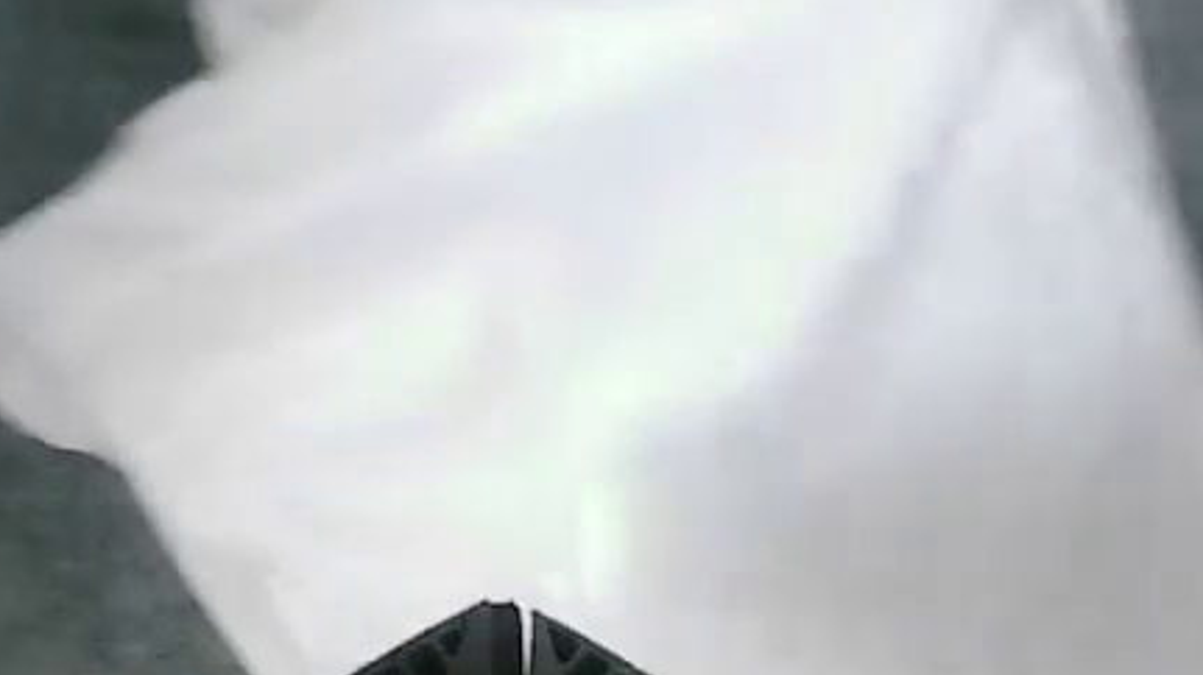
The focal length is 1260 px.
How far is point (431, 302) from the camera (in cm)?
18.6
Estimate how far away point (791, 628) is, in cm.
20.8
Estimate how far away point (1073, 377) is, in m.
0.193
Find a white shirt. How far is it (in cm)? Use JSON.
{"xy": [665, 327], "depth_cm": 18.8}
